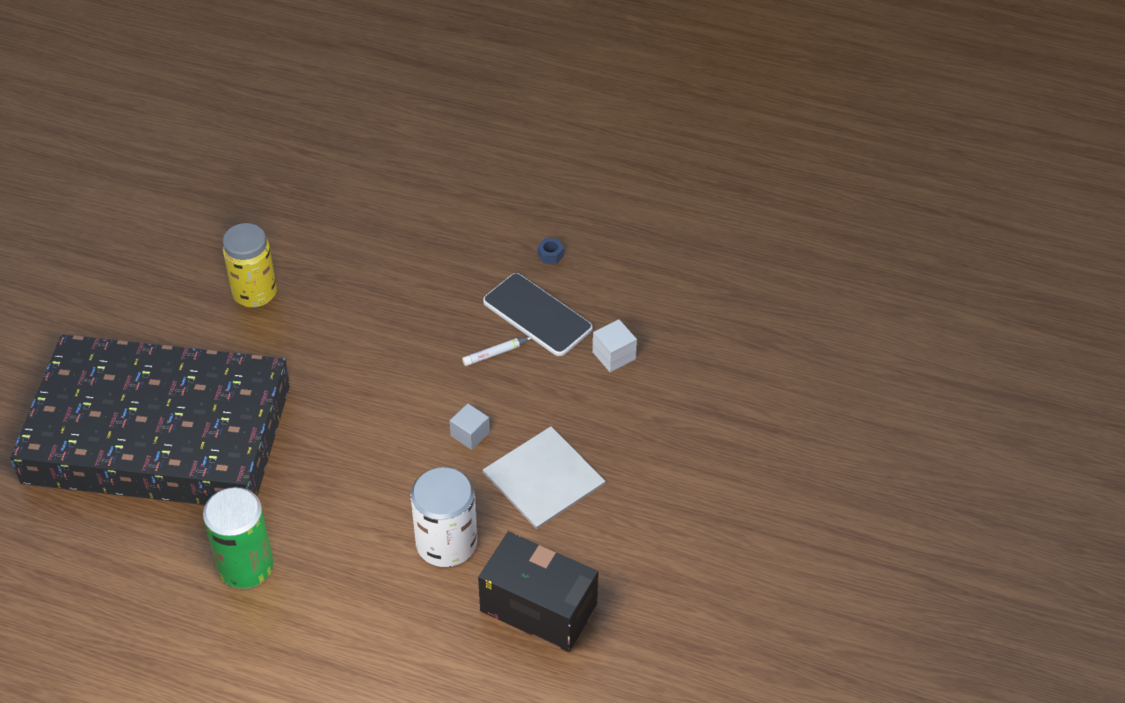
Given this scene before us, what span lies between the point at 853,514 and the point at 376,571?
1.918 ft

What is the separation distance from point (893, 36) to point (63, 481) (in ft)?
4.650

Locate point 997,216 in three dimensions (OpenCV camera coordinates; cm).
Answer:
(61.3, -19.0, 244.5)

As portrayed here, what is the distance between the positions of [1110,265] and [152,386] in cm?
129.7

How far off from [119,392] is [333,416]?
0.875 ft

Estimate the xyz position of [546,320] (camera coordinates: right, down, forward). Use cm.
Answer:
(-2.2, -4.2, 230.6)

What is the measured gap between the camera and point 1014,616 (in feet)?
6.666

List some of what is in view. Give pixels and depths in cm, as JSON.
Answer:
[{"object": "marker", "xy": [494, 351], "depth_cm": 226.8}, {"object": "box", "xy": [151, 420], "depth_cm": 213.5}]

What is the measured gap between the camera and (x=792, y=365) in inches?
89.40

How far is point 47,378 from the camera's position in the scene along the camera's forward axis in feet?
7.138

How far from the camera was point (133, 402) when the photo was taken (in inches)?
84.72

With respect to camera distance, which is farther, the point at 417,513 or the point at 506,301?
the point at 506,301

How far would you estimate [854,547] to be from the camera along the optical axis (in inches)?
82.32

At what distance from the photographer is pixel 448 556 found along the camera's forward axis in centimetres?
204.7

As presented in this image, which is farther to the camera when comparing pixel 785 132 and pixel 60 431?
pixel 785 132

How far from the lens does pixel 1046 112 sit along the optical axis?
8.473ft

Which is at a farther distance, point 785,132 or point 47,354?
point 785,132

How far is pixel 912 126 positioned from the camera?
256.1 centimetres
